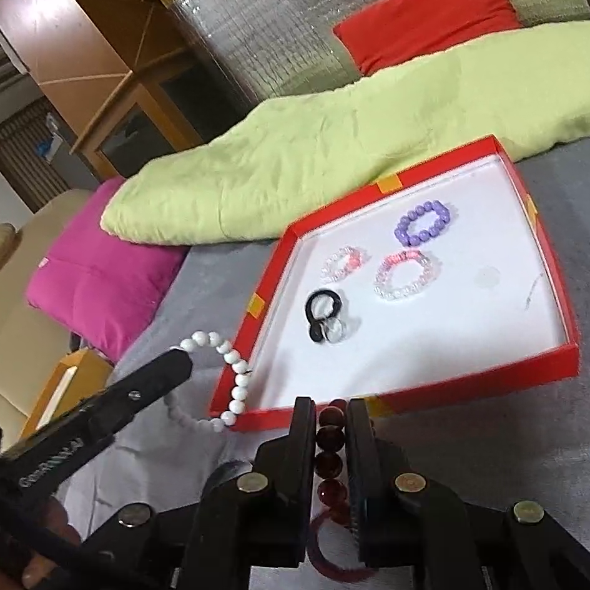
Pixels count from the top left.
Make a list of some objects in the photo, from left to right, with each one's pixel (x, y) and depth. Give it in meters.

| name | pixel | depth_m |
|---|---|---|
| magenta pillow | [106, 289] | 0.599 |
| black hair tie | [318, 328] | 0.317 |
| pink and clear bracelet | [348, 260] | 0.376 |
| pink and clear bracelet | [383, 289] | 0.313 |
| purple bead bracelet | [401, 232] | 0.345 |
| red and white box | [496, 317] | 0.231 |

